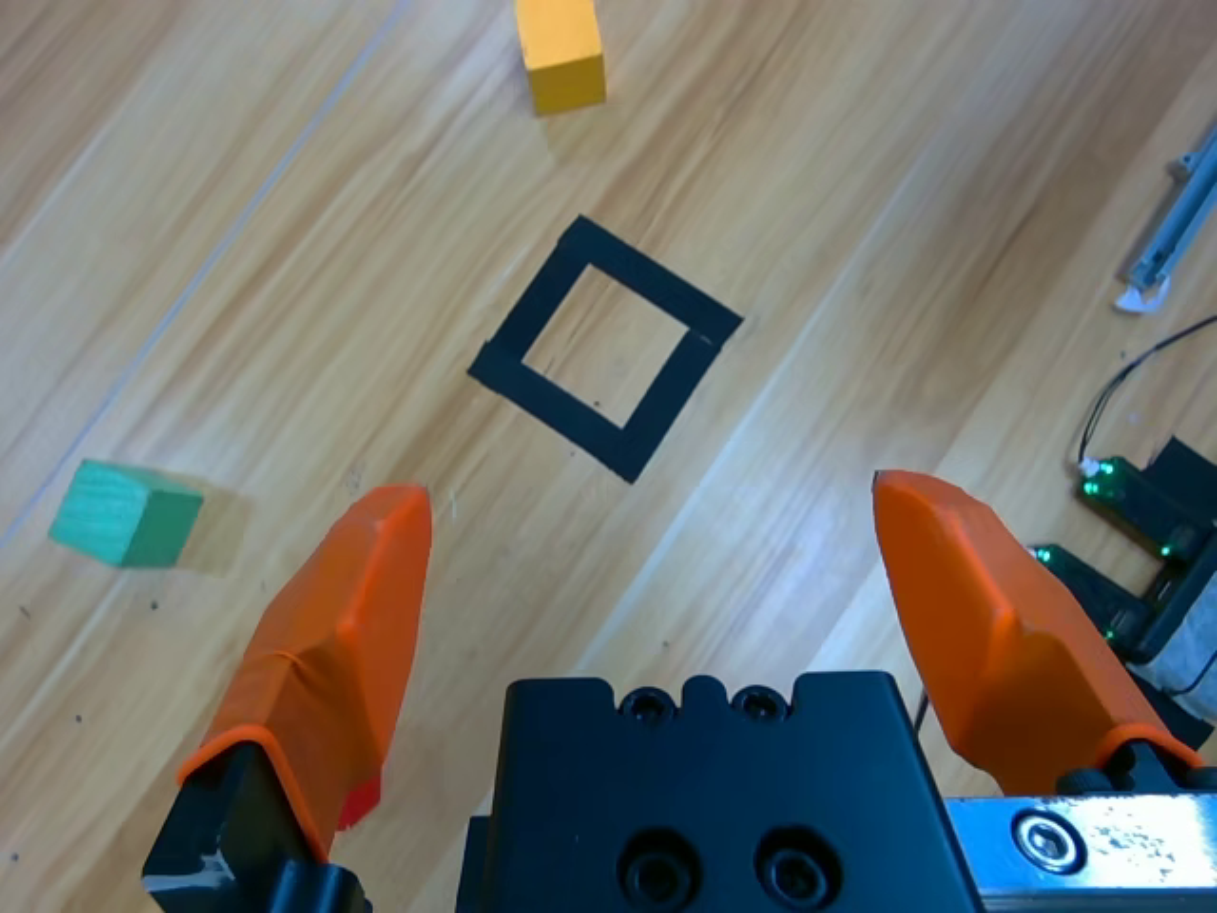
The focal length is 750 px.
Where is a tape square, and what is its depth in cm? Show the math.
Position in the image: (527, 297)
Endpoints: (549, 427), (658, 264)
Apparent size = √((658 − 549)² + (427 − 264)²) = 196 px
Real size ≈ 10.1 cm
Distance = focal length × real size / apparent size = 750 × 10.1 / 196 = 38.6 cm
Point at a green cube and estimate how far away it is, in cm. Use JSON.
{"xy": [126, 514], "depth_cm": 34.4}
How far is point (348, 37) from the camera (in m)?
0.41
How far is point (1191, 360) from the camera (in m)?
0.36
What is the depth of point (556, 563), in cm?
36.9
